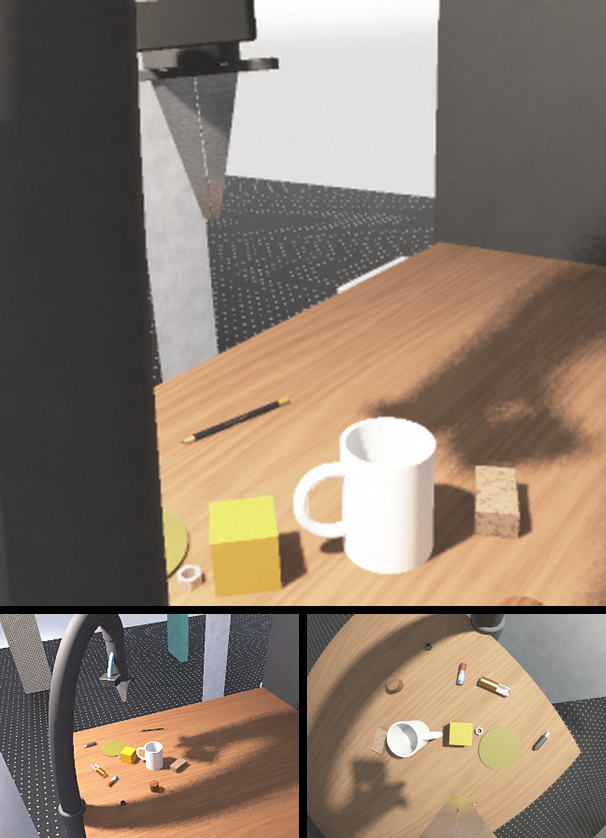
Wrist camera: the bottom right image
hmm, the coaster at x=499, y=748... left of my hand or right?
right
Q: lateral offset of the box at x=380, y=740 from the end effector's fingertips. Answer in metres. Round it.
0.19 metres to the left
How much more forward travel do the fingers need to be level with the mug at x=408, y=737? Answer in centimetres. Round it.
approximately 25 centimetres
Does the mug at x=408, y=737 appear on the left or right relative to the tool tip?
left
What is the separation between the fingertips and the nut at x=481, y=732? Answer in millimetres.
approximately 250 millimetres
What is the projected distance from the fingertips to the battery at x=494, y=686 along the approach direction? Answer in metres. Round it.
approximately 0.23 metres
